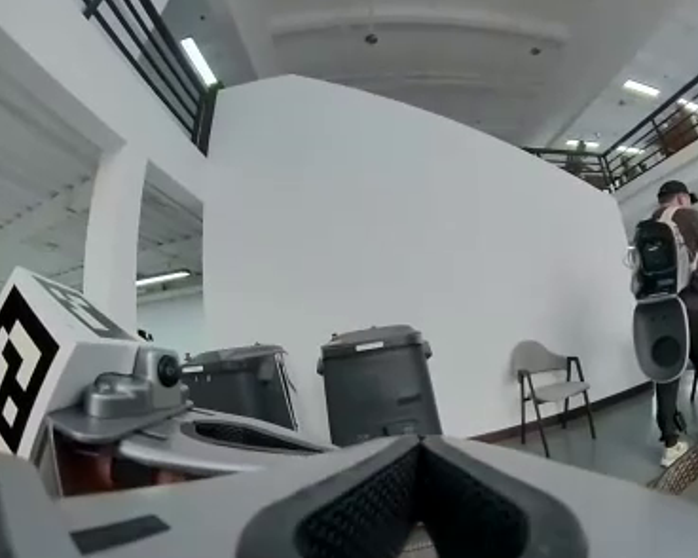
measured depth of the point at [349, 171] (feet) = 7.4
the point at [281, 73] distance from lens (feet) = 14.9
the point at [423, 213] camera depth (feet) = 7.0
direct distance the point at [349, 171]–the point at [255, 135] (feet) = 3.1
lens-to-point at [393, 249] distance (feet) = 7.0
camera range to the point at [205, 262] (feet) = 7.5
